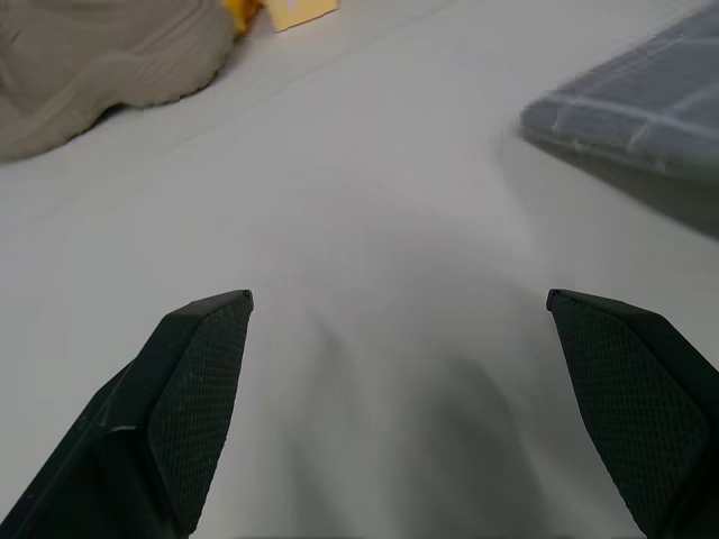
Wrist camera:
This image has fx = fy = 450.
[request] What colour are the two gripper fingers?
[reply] The gripper fingers are black.
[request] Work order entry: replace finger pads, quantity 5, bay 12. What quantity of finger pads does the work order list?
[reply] 5 finger pads
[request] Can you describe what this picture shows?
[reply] A gripper's two fingers are open over a pale surface, with a brownish object and part of a yellow item at the top left and a padded piece of fabric with a line pattern at the top right.
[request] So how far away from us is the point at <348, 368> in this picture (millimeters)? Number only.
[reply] 135
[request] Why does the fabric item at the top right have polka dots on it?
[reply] It has pale lines, not polka dots.
